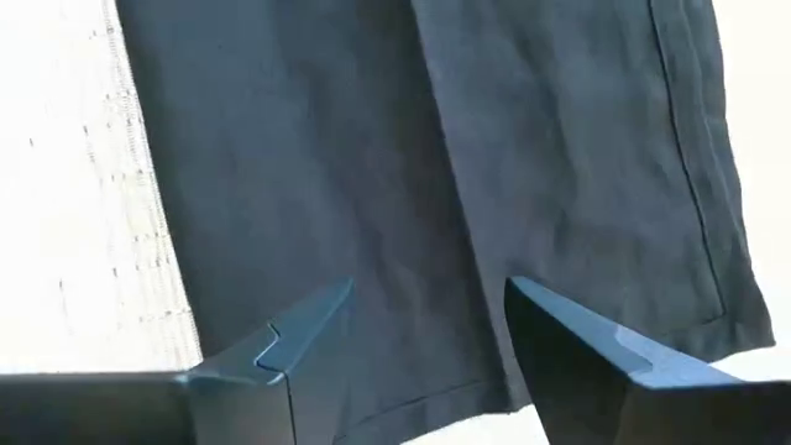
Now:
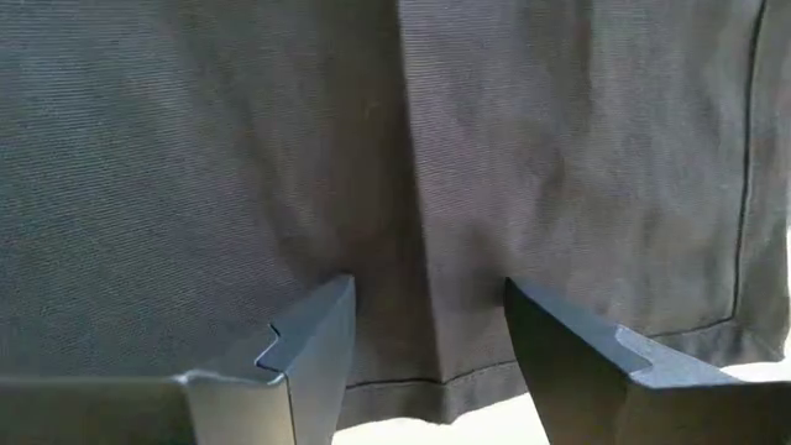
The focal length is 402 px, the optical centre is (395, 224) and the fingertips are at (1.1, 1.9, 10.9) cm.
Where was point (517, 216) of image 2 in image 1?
[539, 247]
